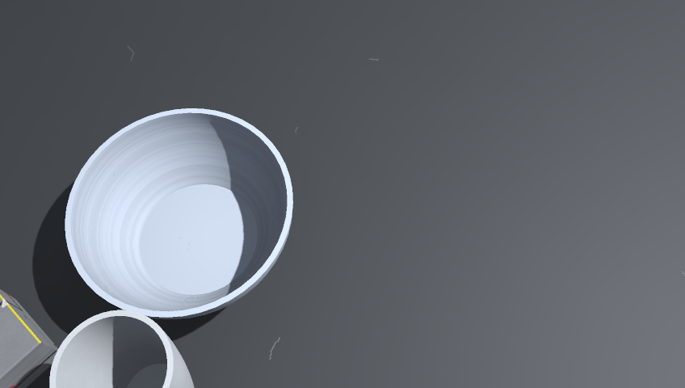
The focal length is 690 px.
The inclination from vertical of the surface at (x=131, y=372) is 10°.
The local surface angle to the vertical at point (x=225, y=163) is 33°.
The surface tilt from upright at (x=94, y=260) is 22°.
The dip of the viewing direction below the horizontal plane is 65°.
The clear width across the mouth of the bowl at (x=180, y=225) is 0.106m.
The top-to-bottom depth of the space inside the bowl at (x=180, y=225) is 0.042m.
